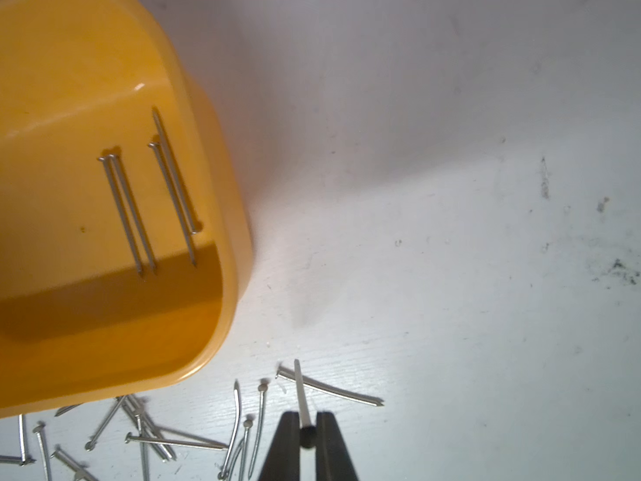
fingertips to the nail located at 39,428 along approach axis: 0.086 m.
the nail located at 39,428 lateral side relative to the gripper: Left.
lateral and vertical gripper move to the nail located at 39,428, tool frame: 0.211 m to the left and 0.126 m down.
